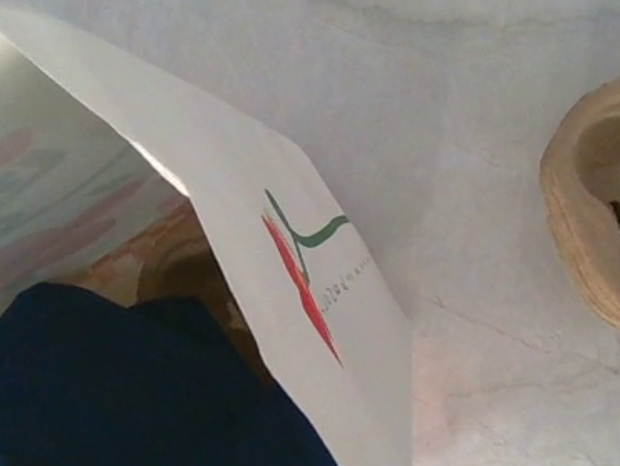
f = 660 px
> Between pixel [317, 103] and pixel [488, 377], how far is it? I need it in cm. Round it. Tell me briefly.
Straight-line distance, pixel [488, 377] to pixel [317, 103]: 18 centimetres.
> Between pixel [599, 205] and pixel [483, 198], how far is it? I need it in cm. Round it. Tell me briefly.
Straight-line distance, pixel [483, 198] to pixel [599, 205]: 9 centimetres.
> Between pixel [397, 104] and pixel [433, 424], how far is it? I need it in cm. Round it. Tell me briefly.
Straight-line distance, pixel [433, 424] to pixel [397, 104]: 17 centimetres.
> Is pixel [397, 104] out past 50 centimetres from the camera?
no
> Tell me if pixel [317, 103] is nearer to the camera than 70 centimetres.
yes
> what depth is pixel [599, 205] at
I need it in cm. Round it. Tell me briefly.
Relative to the camera, pixel [599, 205] sits at a depth of 26 centimetres.
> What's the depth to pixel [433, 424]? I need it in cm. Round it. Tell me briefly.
Measured from the camera, pixel [433, 424] is 34 centimetres away.
